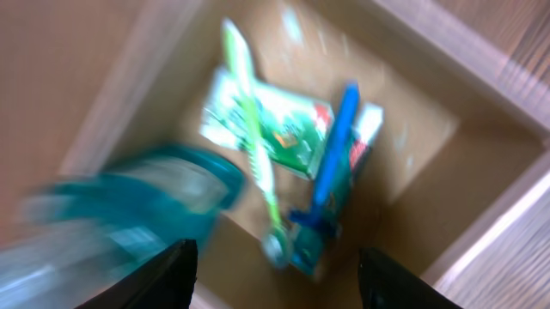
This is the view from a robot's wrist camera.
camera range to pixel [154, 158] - 19.2 centimetres
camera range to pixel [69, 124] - 27.0 centimetres
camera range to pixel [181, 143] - 24.4 centimetres
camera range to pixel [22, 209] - 29.5 centimetres
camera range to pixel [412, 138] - 22.4 centimetres
